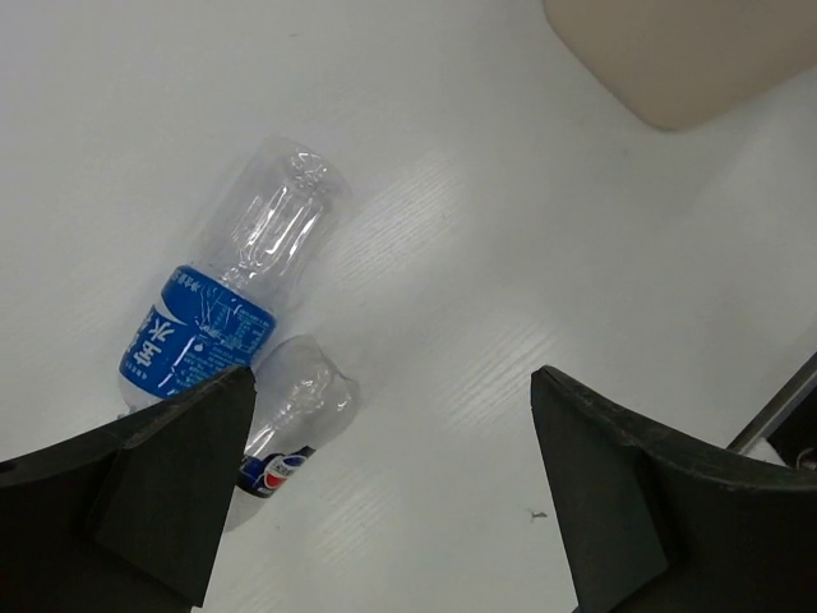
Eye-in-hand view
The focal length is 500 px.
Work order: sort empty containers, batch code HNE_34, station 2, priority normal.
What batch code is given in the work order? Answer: HNE_34
Sideways, where's the point @ x=677, y=51 compared to the fingertips (cm)? No need to be exact. Positive means right. Answer: +19
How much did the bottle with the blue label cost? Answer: The photo doesn't show a price, so I can't tell what it cost.
What is the forward (approach-axis) distance from the jaw tips to the point @ x=677, y=51 (cm)? No need to be exact. Answer: 26
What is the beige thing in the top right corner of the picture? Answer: It is a smooth beige object with a rounded corner, only partly in view, so I can't say exactly what it is.
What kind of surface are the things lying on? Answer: A smooth, pale whitish surface.
